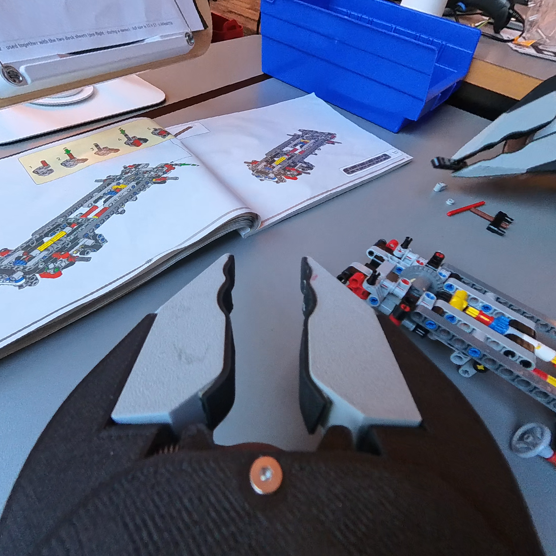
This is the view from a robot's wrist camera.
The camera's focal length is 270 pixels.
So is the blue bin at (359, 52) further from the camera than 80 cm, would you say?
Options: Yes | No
No
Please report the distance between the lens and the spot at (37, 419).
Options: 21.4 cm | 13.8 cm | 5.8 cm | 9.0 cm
13.8 cm
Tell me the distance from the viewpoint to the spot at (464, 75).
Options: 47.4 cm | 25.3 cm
47.4 cm
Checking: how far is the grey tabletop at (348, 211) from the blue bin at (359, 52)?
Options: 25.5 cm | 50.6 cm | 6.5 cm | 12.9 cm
25.5 cm
